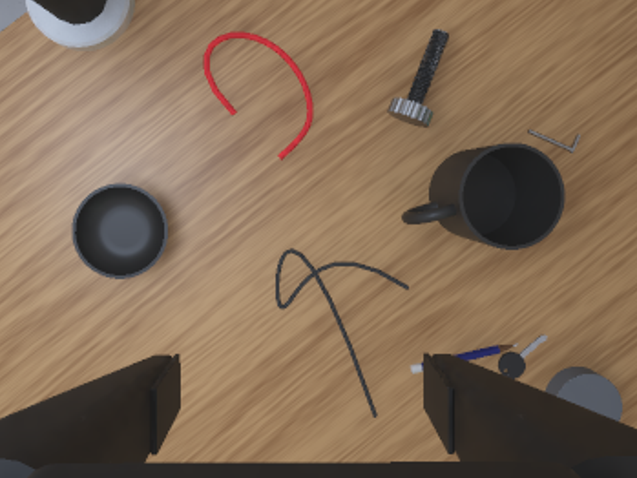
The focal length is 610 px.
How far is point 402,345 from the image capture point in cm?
56.8

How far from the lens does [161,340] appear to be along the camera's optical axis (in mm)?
553

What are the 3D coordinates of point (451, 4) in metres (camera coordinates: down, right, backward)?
(-0.213, 0.121, -0.541)

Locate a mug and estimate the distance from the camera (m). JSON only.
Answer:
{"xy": [495, 196], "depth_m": 0.556}

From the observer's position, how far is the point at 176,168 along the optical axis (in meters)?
0.54

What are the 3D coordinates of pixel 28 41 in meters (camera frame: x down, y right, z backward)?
(-0.176, -0.258, -0.520)

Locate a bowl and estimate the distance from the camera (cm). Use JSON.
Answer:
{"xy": [119, 230], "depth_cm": 53.7}

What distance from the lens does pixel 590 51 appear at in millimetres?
554

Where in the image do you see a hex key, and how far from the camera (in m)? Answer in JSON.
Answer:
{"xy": [555, 141], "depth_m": 0.556}

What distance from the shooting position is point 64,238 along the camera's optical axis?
1.768ft

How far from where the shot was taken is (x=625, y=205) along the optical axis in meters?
0.57

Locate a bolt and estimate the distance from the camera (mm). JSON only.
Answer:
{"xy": [418, 88], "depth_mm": 521}

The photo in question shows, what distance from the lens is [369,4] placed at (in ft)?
1.76

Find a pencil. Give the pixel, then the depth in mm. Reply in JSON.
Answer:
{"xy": [469, 354], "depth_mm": 565}

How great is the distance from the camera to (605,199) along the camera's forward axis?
0.57 meters
